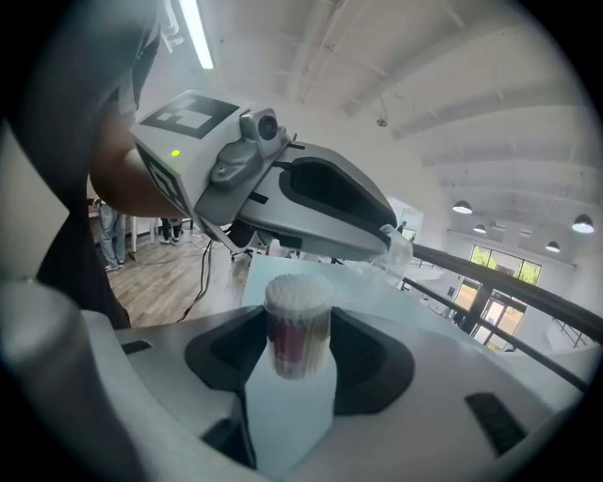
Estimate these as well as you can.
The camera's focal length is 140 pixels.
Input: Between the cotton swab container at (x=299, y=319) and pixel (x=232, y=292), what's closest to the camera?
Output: cotton swab container at (x=299, y=319)
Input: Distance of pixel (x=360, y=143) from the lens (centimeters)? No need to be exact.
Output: 301
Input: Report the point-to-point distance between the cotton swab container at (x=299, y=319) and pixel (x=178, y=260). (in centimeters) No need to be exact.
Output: 294
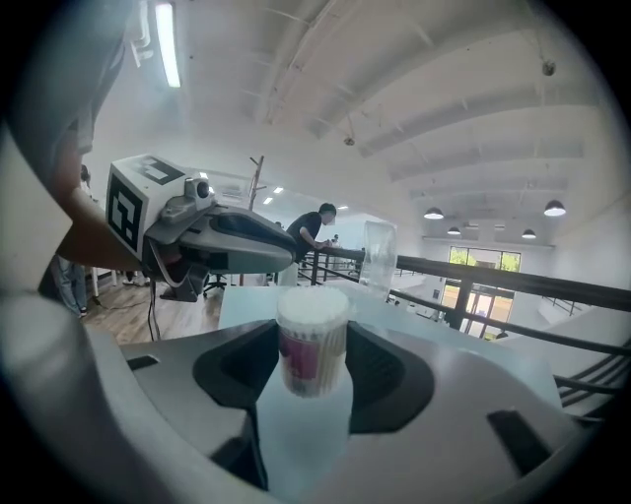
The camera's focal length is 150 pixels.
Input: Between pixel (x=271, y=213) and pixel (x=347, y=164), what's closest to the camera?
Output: pixel (x=347, y=164)
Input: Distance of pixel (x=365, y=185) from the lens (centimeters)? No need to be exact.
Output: 405
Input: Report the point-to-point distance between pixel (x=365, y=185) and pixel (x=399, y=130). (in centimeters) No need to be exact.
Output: 175
